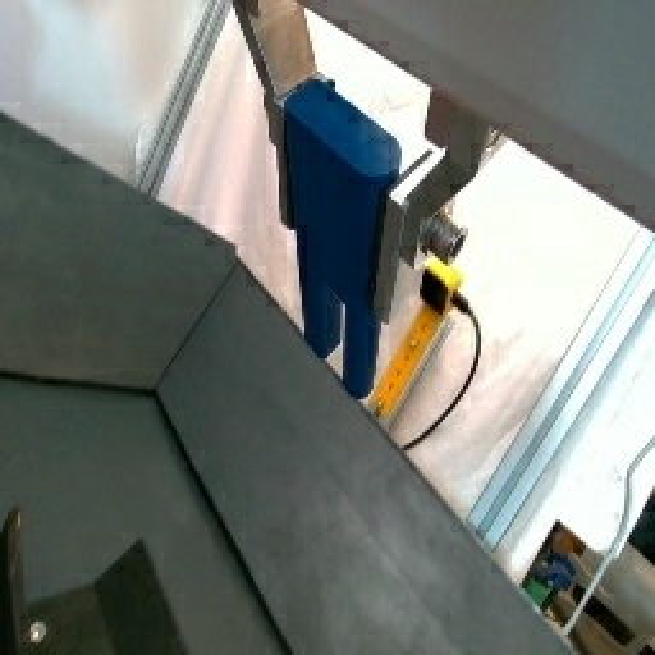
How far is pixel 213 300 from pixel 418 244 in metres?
0.555

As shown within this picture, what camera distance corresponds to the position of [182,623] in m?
0.337

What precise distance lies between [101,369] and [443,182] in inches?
18.98

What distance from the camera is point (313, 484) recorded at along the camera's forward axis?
0.462 meters

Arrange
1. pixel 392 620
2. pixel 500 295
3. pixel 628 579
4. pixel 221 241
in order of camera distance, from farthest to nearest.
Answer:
pixel 628 579 → pixel 221 241 → pixel 500 295 → pixel 392 620

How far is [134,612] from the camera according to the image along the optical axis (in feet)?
0.964

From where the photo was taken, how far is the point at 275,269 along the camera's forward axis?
29.47 inches

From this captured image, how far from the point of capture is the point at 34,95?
2.780 feet

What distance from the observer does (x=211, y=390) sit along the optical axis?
53.5 cm

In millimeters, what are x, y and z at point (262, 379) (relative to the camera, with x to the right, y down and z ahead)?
(-78, 51, 545)

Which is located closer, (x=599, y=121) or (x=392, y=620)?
(x=599, y=121)

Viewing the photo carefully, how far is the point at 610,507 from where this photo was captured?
0.432m

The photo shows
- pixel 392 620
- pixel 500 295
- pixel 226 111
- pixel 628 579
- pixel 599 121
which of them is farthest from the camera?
pixel 628 579

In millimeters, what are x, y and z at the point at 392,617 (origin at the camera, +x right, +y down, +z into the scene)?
(71, 210, 387)

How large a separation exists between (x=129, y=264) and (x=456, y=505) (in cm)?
49.0

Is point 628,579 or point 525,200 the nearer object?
point 525,200

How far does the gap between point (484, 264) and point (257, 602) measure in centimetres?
43.7

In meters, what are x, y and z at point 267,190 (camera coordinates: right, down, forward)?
(-0.104, -0.207, 0.793)

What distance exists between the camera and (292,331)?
592 mm

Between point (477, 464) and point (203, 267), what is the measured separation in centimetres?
44.9

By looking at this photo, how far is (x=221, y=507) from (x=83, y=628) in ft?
0.578

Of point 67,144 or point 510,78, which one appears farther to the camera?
point 67,144

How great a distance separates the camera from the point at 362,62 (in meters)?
0.753
